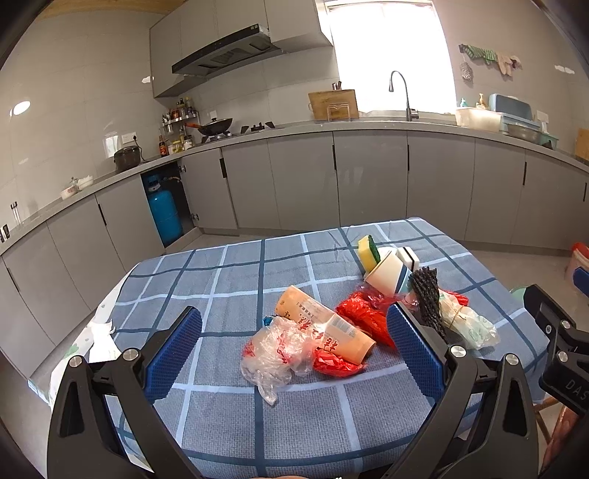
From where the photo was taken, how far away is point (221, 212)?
5.852 feet

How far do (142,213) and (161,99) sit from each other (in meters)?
1.43

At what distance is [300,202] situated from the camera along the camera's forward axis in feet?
4.89

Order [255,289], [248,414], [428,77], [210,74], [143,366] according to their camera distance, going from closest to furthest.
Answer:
[143,366], [248,414], [255,289], [428,77], [210,74]

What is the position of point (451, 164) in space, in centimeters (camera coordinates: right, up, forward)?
(89.7, 43.3, 99.3)

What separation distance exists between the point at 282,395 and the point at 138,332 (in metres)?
0.31

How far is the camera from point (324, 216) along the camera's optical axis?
1479mm

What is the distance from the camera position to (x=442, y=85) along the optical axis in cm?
113.6

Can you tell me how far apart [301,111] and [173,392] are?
196.3cm

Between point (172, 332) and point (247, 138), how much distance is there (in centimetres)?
150.6

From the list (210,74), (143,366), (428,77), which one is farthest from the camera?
(210,74)

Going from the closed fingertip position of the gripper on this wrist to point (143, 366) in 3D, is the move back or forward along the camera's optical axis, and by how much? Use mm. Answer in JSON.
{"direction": "back", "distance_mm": 70}

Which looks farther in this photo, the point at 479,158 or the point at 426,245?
the point at 479,158

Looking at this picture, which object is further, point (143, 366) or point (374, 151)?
point (374, 151)

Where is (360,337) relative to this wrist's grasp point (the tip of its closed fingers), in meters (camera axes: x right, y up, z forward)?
(0.090, -0.091, 0.140)

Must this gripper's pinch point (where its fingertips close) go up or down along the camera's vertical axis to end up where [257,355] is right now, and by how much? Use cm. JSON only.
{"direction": "down", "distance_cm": 10.4}

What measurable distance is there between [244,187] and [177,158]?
682mm

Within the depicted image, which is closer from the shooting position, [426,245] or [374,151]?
[426,245]

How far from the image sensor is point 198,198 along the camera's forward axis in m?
1.80

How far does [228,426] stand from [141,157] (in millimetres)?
2325

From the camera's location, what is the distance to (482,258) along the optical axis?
106.7cm

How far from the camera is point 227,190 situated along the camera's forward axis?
5.430 feet

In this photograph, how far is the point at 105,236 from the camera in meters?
1.11

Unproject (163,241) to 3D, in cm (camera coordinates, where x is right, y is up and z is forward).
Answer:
(-108.9, 0.2, 171.8)

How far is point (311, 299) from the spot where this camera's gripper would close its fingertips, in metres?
0.21

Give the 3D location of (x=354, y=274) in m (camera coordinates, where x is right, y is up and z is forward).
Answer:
(0.124, -0.065, 0.442)

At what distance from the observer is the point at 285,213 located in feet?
5.16
